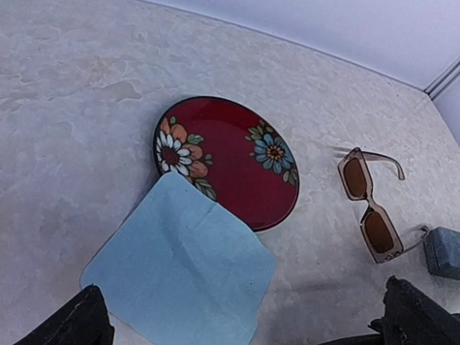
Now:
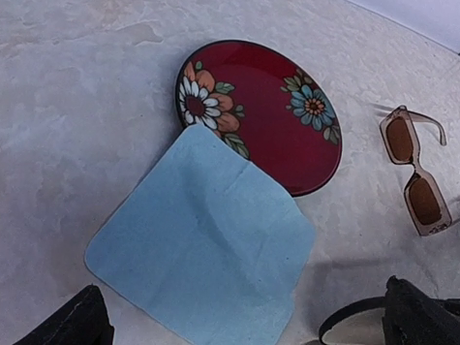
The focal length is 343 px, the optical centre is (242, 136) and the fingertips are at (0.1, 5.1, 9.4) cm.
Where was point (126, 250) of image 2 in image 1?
[114, 276]
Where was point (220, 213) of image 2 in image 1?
[192, 246]
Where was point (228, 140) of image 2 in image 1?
[198, 184]
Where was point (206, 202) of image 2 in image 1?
[180, 236]
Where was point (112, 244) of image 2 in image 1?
[103, 271]
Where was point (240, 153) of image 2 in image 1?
[209, 196]
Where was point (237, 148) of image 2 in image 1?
[206, 191]
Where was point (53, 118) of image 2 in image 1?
[51, 166]
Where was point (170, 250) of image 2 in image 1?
[151, 276]
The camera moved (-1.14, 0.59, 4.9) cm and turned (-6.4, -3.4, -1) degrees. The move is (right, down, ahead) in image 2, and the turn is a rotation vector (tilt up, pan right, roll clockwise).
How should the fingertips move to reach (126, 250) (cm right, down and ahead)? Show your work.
Match in image 1: (114, 276)
Lens distortion: too large to triangulate
Estimated depth ≈ 19.9 cm
Right of the camera ≈ -7.3 cm
Down from the camera ≈ 7.2 cm
Offset = (right, down, depth) − fingertips = (-7.3, 7.2, 19.9) − (0.1, 5.1, 9.4) = (-7.4, 2.1, 10.5) cm
Between the fingers? no
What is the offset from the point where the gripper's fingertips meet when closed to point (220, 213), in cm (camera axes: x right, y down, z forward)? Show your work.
Match in image 1: (192, 246)
Lens distortion: small
Corrected for the turn = (192, 246) rotated by (6.4, 3.4, 1) degrees = (212, 204)
Shift in y = 204 − 213 = -9 px, too small to triangulate
Estimated depth ≈ 23.0 cm
Right of the camera = (x − centre x) × depth ÷ focal length = (220 − 242) × 23.0 ÷ 343 = -1.5 cm
Down from the camera = (y − centre y) × depth ÷ focal length = (213 − 136) × 23.0 ÷ 343 = 5.2 cm
Offset = (right, down, depth) − fingertips = (-1.5, 5.2, 23.0) − (0.1, 5.1, 9.4) = (-1.6, 0.1, 13.6) cm
Between the fingers? no
